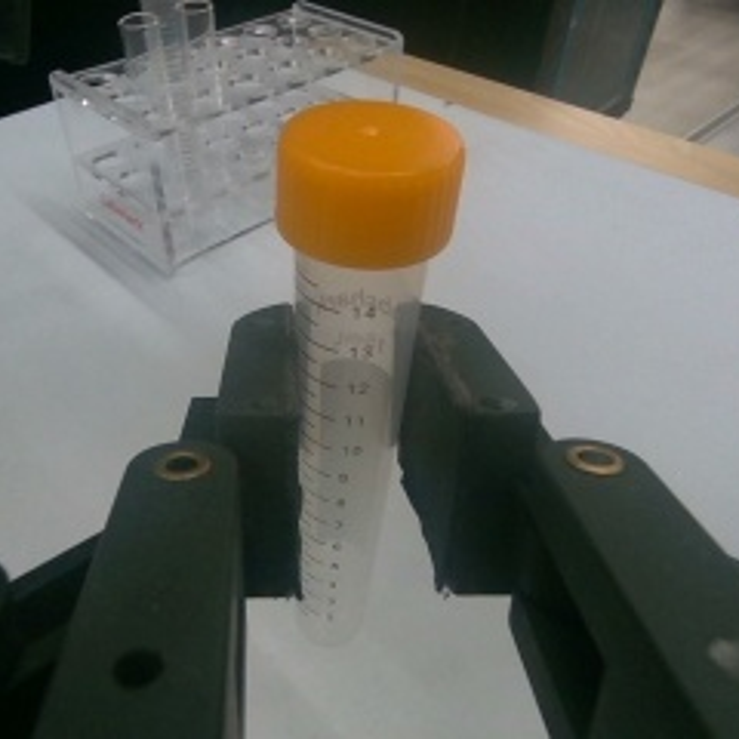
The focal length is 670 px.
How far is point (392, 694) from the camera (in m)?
0.177
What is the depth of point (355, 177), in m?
0.063
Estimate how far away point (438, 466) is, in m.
0.083
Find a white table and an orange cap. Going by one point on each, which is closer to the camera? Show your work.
White table: pixel (728, 337), depth: about 27.7 cm
Orange cap: pixel (367, 183), depth: about 6.3 cm
Comparison: 6.3 < 27.7
Answer: orange cap
